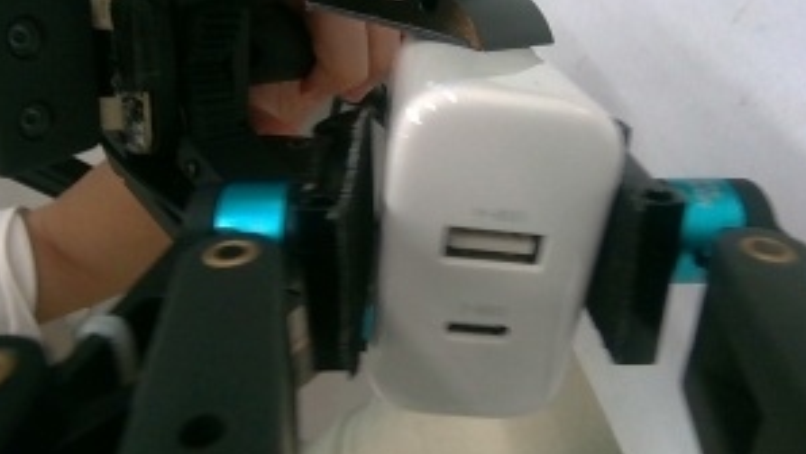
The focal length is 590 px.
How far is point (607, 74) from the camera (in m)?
0.24
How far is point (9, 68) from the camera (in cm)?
12.6
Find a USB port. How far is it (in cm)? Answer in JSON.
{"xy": [471, 244], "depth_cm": 8.9}
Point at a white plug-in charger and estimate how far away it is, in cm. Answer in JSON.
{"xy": [504, 141], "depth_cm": 8.3}
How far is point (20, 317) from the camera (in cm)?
34.9
